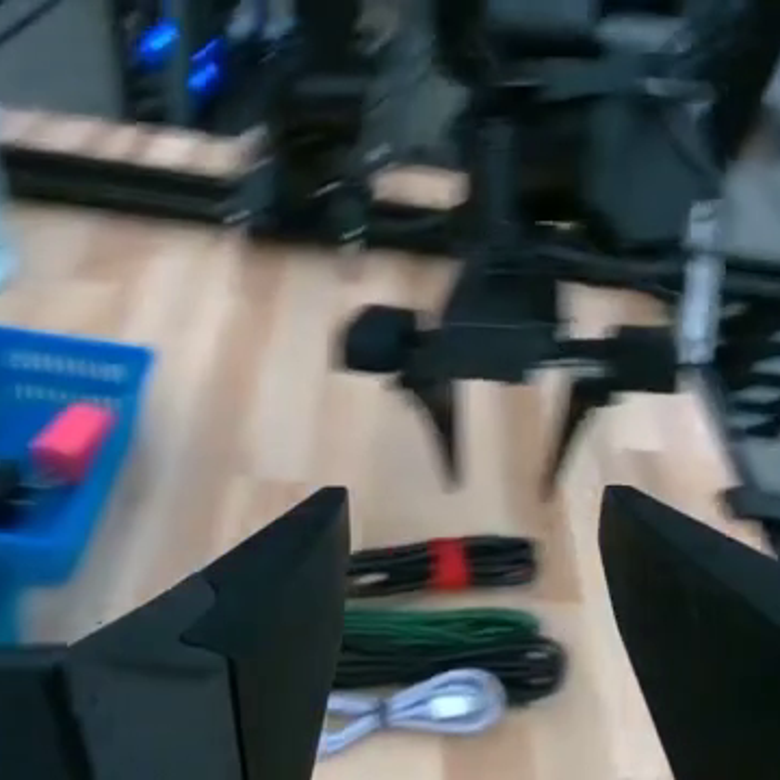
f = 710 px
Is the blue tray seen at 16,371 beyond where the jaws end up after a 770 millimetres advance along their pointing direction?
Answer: No.
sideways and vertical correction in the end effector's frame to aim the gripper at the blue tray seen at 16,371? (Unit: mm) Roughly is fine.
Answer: left by 267, down by 81
